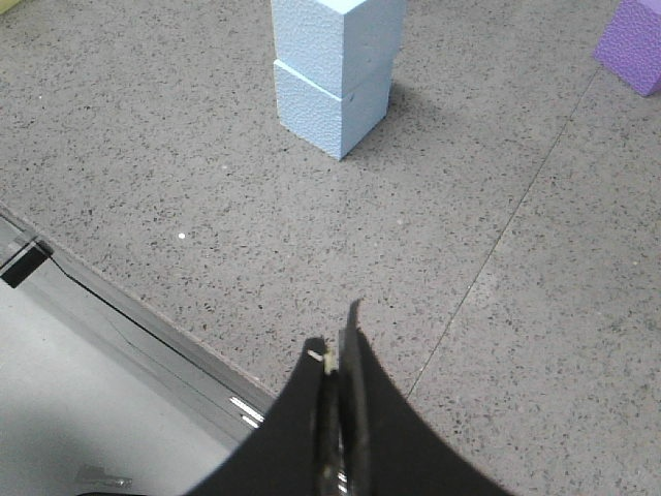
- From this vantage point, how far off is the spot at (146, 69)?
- approximately 426 mm
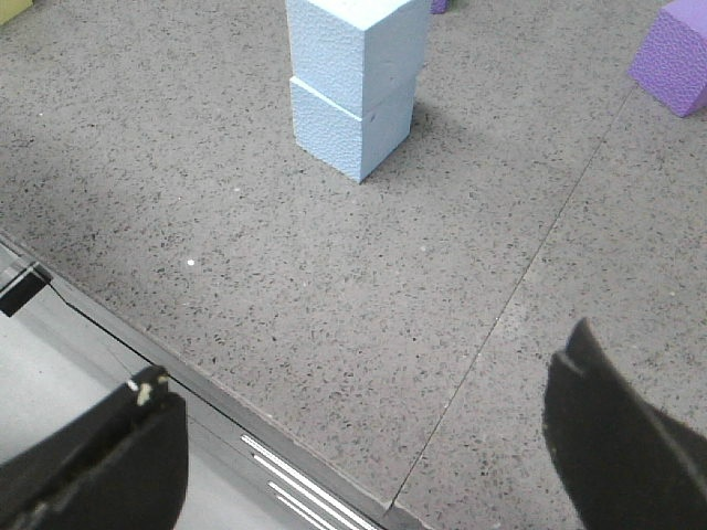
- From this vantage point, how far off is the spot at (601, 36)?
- approximately 474 mm
